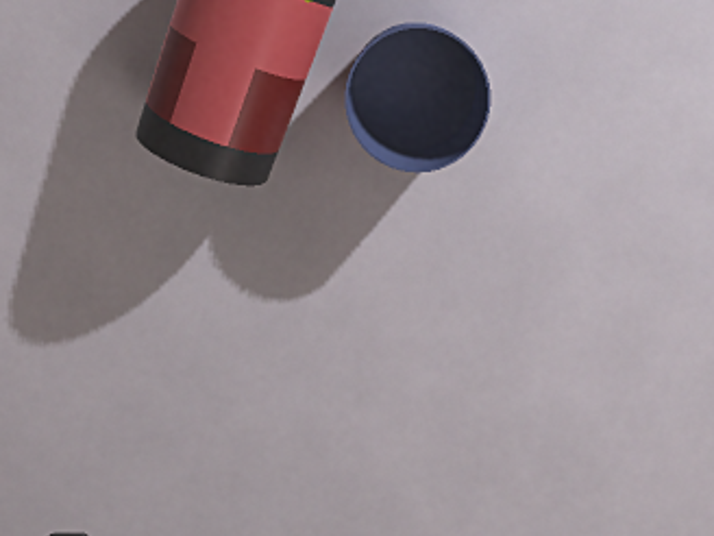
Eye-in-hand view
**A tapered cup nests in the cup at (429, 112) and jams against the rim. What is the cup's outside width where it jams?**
about 5.7 cm

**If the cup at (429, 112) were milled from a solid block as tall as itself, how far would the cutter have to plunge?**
about 3.6 cm

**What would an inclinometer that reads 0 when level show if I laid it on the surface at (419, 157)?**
about 87 degrees

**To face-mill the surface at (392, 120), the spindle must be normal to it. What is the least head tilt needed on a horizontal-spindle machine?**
about 90 degrees

